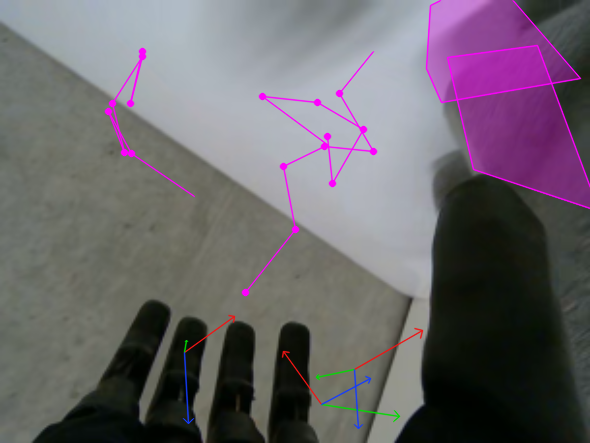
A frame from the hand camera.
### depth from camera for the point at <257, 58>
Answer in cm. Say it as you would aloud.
Thirty-six centimetres.

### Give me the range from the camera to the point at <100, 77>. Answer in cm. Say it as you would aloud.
Fifty-three centimetres.

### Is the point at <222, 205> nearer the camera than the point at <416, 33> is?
No.

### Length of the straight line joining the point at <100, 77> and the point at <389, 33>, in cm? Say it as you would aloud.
Forty-five centimetres.

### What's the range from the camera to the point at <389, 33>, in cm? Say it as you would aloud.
Twenty-seven centimetres.

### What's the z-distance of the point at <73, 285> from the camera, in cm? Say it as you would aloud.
Fifty-four centimetres.

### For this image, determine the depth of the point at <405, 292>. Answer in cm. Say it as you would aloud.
Ninety-three centimetres.

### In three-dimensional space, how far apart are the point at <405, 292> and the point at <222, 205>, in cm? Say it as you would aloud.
Fifty-three centimetres.

